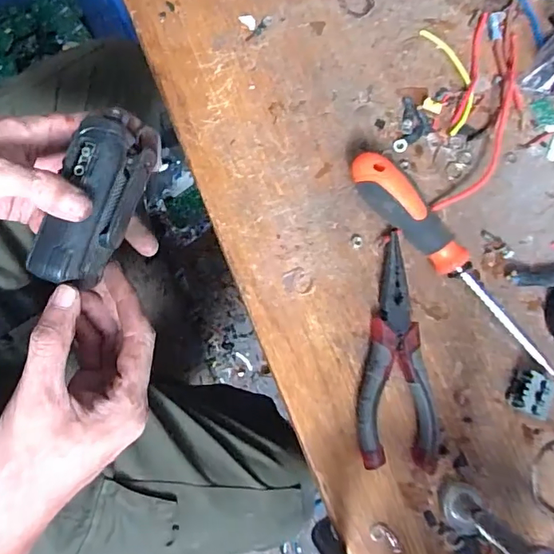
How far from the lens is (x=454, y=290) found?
0.384 metres

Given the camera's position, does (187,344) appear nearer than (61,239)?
No

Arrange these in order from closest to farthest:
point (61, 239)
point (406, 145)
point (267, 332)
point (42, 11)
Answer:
point (61, 239) → point (267, 332) → point (406, 145) → point (42, 11)

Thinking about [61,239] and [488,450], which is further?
[488,450]

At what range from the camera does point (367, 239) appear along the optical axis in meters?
0.374

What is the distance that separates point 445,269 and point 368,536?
18.6 centimetres

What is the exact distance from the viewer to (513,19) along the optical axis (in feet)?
1.393

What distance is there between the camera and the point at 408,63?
401mm

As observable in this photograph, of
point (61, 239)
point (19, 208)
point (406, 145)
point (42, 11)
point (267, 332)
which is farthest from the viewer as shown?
point (42, 11)

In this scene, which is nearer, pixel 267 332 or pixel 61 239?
pixel 61 239

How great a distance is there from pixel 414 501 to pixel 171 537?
229 millimetres

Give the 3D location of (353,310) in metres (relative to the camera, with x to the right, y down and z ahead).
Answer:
(0.050, 0.021, 0.364)

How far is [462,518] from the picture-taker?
14.23 inches

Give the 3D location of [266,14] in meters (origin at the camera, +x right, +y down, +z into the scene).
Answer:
(-0.010, -0.218, 0.374)

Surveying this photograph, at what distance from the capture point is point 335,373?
1.174 feet

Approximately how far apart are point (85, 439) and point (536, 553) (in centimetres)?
24.2

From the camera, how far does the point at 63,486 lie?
0.251 metres

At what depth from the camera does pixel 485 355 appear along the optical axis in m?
0.385

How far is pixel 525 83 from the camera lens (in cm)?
40.8

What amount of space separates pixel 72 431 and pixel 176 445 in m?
0.250

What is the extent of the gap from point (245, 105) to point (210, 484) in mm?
351

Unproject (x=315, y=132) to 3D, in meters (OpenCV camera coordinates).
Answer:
(0.028, -0.116, 0.375)

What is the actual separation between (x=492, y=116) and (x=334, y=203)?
153 millimetres
